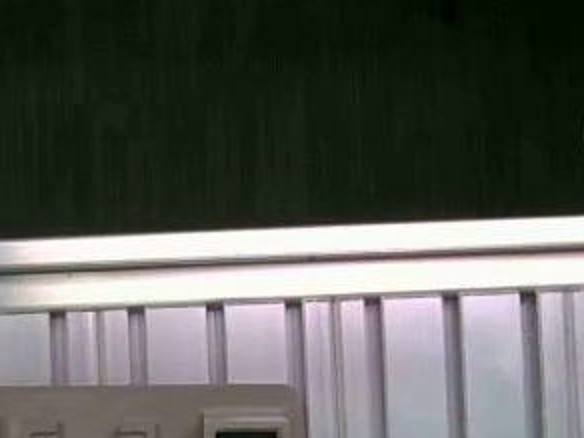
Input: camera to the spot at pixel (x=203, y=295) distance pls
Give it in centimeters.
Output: Its depth is about 39.6 cm.
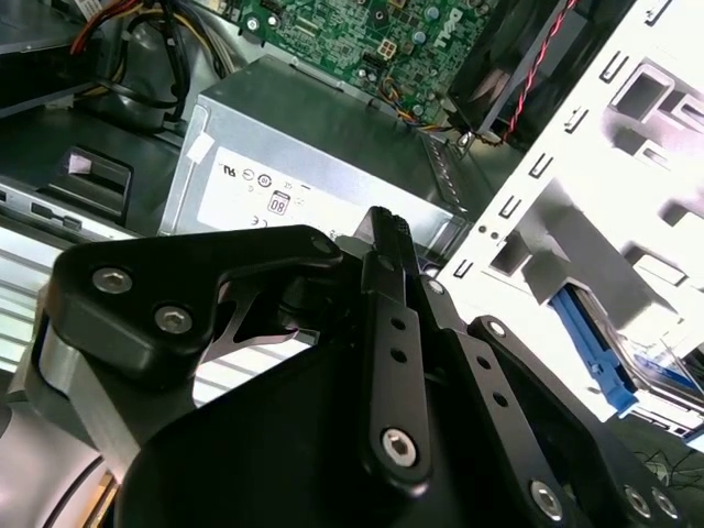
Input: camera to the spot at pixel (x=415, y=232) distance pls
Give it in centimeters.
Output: Its depth is about 22.1 cm.
